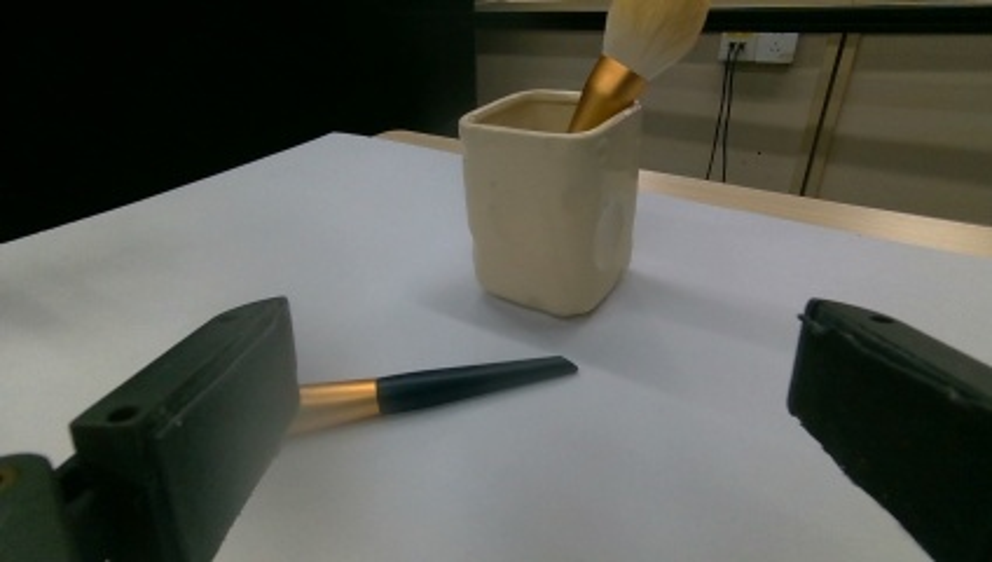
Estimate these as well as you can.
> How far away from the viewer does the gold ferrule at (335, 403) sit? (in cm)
23.2 cm
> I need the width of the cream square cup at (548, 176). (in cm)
9.5 cm
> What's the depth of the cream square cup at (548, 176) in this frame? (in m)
0.245 m
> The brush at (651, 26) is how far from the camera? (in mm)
241 mm
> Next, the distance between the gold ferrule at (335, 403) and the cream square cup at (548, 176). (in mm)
145 mm
